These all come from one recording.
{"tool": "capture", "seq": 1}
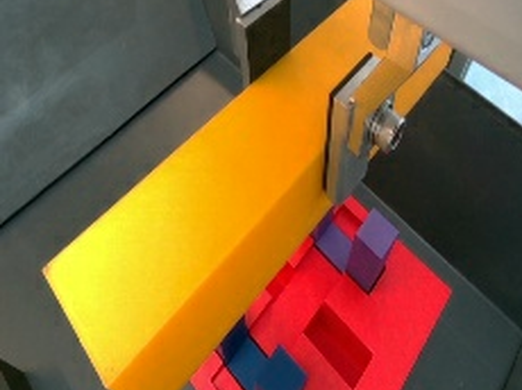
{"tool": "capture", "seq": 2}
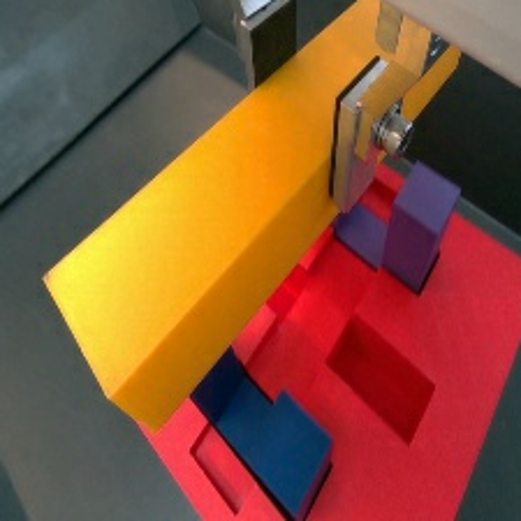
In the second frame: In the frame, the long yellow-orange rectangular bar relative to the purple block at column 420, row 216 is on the left.
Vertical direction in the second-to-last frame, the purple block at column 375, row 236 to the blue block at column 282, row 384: down.
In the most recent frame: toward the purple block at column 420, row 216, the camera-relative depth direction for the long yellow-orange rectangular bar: farther
